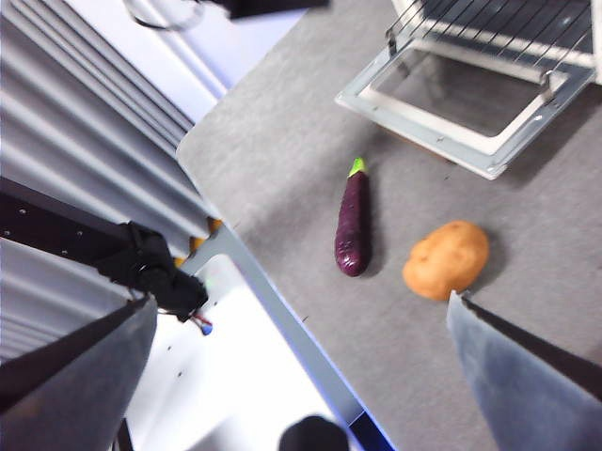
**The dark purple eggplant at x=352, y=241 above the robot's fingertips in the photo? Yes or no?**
Yes.

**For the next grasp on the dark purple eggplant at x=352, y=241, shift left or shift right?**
Confirmed: right.

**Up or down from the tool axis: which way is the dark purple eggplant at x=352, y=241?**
Move down.

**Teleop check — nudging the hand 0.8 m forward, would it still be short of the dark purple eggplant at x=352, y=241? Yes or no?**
no

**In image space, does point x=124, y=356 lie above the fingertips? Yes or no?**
No.

